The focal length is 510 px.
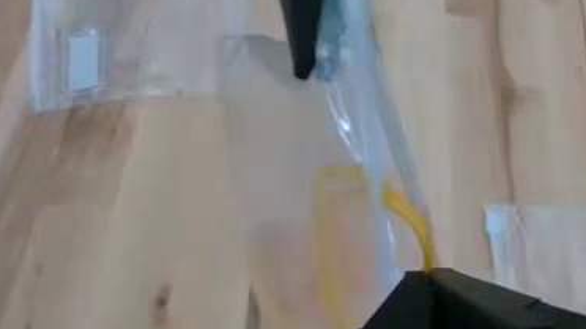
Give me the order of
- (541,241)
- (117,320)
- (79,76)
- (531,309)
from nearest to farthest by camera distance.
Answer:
(531,309) < (117,320) < (541,241) < (79,76)

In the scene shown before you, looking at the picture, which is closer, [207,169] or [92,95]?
[207,169]

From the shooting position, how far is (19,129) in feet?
1.208

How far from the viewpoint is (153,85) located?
386 millimetres

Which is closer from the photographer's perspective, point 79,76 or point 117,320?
point 117,320

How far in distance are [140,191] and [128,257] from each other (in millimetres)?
44

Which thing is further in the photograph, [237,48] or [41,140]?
[237,48]

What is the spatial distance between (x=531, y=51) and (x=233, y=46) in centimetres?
24.4

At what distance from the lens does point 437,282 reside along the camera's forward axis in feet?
0.305

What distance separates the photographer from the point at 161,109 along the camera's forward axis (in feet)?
1.238

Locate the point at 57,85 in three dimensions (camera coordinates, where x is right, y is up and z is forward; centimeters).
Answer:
(-15.8, 5.3, 38.4)

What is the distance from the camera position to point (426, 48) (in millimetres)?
410

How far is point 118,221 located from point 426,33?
272mm

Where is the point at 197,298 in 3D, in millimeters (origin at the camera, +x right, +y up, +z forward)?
(-56, -82, 318)

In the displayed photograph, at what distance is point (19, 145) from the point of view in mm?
363

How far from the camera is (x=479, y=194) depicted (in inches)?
13.83

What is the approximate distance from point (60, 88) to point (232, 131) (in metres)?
0.119

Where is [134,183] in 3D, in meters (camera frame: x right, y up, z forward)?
(-0.100, -0.013, 0.352)

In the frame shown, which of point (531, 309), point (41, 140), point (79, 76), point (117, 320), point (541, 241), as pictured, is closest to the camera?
point (531, 309)

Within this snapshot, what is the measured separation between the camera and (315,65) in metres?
0.119

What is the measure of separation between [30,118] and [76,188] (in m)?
0.061

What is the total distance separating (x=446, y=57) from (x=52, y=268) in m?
0.315

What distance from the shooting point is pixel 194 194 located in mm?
348
